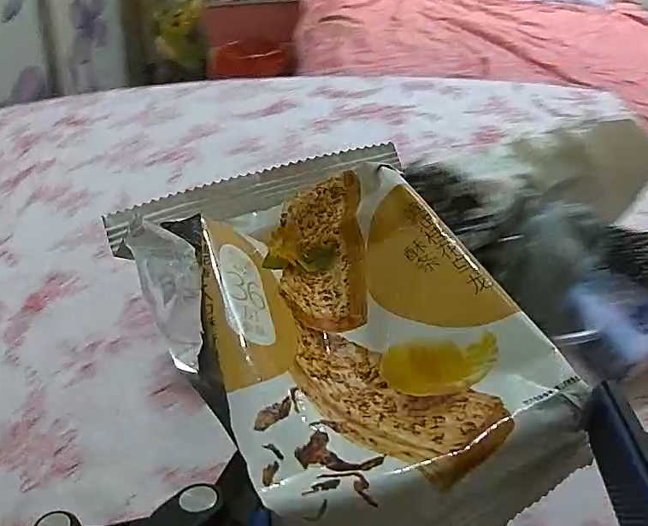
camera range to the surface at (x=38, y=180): 35.1 cm
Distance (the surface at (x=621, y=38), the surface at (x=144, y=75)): 212.7 cm
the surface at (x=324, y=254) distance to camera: 13.2 cm
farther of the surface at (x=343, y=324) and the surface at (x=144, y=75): The surface at (x=144, y=75)
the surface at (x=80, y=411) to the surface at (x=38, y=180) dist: 21.7 cm
